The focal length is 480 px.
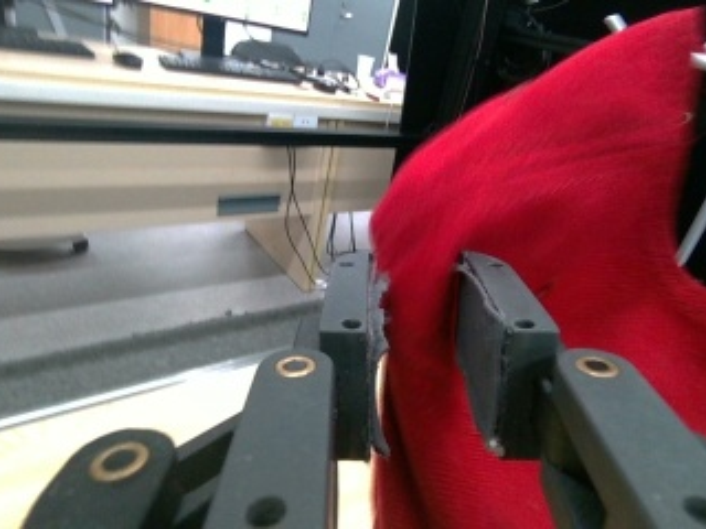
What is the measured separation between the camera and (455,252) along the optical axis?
0.361 ft

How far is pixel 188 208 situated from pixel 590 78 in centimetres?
140.1

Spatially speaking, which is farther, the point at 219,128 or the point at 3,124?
the point at 219,128

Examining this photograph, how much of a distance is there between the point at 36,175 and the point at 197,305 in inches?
23.67

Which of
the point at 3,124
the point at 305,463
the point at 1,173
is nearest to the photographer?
the point at 305,463

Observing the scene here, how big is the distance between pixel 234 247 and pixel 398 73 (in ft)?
3.162

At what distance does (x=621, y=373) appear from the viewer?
6.4 centimetres

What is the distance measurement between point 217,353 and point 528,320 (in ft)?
4.661

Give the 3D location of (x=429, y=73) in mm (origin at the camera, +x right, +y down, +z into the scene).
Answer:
(202, -505, 1259)

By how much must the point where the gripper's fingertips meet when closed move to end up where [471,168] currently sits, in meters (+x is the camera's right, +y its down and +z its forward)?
(0.016, -0.031, 0.005)

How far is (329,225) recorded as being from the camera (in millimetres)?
1717

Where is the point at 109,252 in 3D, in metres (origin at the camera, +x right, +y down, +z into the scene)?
(-0.887, -0.044, 1.766)

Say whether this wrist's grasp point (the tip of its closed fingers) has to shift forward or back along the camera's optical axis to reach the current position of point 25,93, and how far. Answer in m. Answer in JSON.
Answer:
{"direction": "forward", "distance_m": 0.922}

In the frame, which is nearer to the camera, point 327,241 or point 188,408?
point 188,408

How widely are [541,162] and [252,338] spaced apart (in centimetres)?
145.2

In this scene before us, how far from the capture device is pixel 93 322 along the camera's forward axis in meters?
1.428

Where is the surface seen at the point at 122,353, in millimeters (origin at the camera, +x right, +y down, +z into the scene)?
(-638, 248, 1341)

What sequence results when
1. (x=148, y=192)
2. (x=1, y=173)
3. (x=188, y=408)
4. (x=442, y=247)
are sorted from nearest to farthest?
(x=442, y=247)
(x=188, y=408)
(x=1, y=173)
(x=148, y=192)

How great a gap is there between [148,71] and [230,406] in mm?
1137

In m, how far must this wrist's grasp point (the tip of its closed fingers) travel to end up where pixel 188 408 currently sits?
0.444

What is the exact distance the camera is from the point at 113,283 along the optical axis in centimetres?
161.5

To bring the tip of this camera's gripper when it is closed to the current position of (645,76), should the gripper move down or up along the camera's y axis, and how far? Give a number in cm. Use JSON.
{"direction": "up", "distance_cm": 5.6}

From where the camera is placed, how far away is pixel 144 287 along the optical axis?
1622 mm

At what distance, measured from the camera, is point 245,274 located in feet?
5.932

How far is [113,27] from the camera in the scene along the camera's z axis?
5.216ft

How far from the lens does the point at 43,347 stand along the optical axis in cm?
131.0

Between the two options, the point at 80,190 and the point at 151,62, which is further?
the point at 151,62
